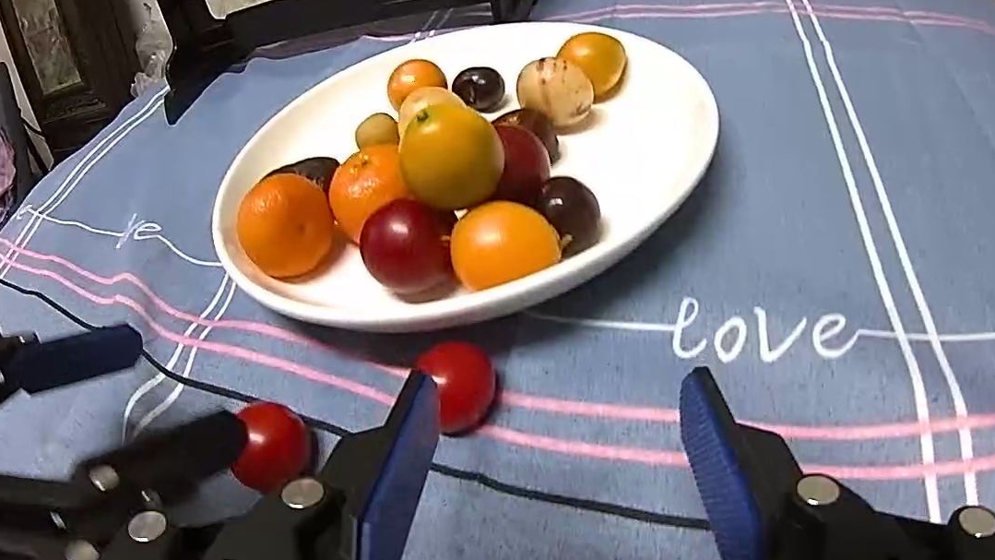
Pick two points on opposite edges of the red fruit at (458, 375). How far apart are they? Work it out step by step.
Real size ≈ 2.9 cm
Opposite edges: (445, 342), (477, 424)
Size in the image = √((477 - 445)² + (424 - 342)²) = 88 px
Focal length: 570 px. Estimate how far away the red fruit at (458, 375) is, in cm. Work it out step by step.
Distance = focal length × real size / size in the image = 570 × 2.9 / 88 = 18.8 cm
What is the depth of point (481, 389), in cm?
17.8
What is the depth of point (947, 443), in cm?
13.7
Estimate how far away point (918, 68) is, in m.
0.293
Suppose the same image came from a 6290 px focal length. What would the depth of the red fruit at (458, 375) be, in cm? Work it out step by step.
Distance = focal length × real size / size in the image = 6290 × 2.9 / 88 = 207.3 cm
